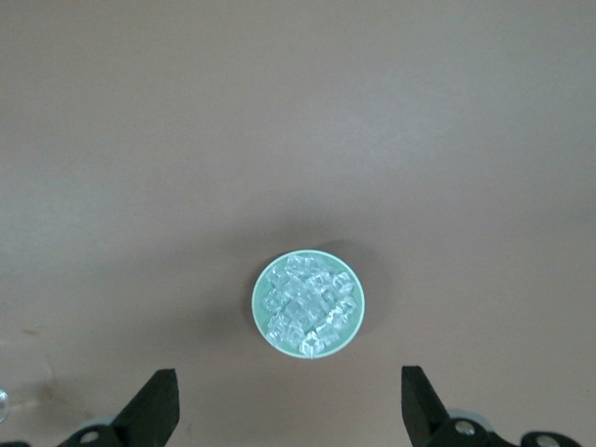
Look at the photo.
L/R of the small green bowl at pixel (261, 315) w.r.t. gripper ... Left
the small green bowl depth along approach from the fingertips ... 0.292 m
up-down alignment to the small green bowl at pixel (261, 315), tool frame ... 0.071 m down
